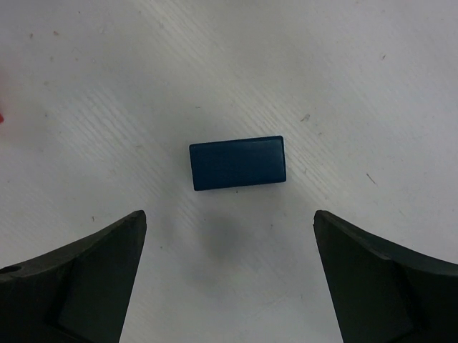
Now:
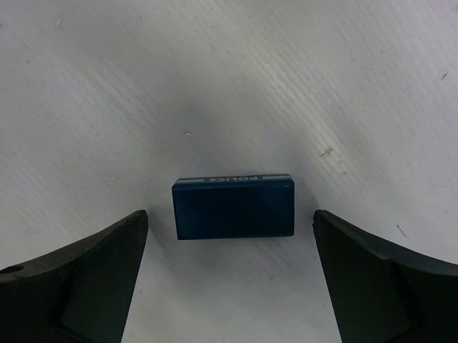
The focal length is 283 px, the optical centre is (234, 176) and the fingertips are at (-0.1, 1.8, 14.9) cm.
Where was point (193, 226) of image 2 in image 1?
[206, 176]
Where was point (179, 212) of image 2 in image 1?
[196, 165]
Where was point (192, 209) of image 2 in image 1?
[206, 161]
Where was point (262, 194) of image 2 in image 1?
[259, 147]
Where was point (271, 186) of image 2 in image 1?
[266, 141]
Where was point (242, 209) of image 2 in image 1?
[244, 160]
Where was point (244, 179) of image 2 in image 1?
[244, 139]
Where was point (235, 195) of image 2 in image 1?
[238, 150]
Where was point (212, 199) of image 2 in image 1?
[221, 154]
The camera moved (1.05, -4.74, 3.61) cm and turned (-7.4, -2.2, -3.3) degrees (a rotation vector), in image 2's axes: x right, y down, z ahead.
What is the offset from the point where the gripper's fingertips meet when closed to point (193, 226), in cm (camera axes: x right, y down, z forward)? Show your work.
Same point in image 1: (206, 176)
Lens distortion: small
Corrected for the turn = (206, 176) rotated by (7.4, 2.2, 3.3) degrees = (218, 138)
Shift in y = 138 - 226 = -88 px
Pixels from centre = 138 - 176 = -38 px
Depth = (focal length * move down - pixels from centre * move ahead) / shift = (283 * (-4.74) - (-38) * 3.61) / (-88) = (-1341.42 - (-137.18)) / (-88) = -1204.24 / (-88) = 13.7 cm
Right of the camera = (x - centre x) * depth / focal length = (193 - 234) * 13.7 / 283 = -2.0 cm
Down from the camera = (y - centre y) * depth / focal length = (226 - 176) * 13.7 / 283 = 2.4 cm
Offset = (right, down, depth) - fingertips = (-2.0, 2.4, 13.7) - (-0.1, 1.8, 14.9) = (-1.9, 0.6, -1.2) cm
Would closing now pinch that exact spot? yes
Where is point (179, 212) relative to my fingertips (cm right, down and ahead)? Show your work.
Same point in image 1: (196, 165)
Lens distortion: small
Corrected for the turn = (196, 165) rotated by (7.4, 2.2, 3.3) degrees = (208, 126)
Shift in y = 126 - 212 = -86 px
Pixels from centre = 126 - 176 = -50 px
Depth = (focal length * move down - pixels from centre * move ahead) / shift = (283 * (-4.74) - (-50) * 3.61) / (-86) = (-1341.42 - (-180.5)) / (-86) = -1160.92 / (-86) = 13.5 cm
Right of the camera = (x - centre x) * depth / focal length = (179 - 234) * 13.5 / 283 = -2.6 cm
Down from the camera = (y - centre y) * depth / focal length = (212 - 176) * 13.5 / 283 = 1.7 cm
Offset = (right, down, depth) - fingertips = (-2.6, 1.7, 13.5) - (-0.1, 1.8, 14.9) = (-2.5, -0.1, -1.4) cm
Would closing now pinch that exact spot? maybe
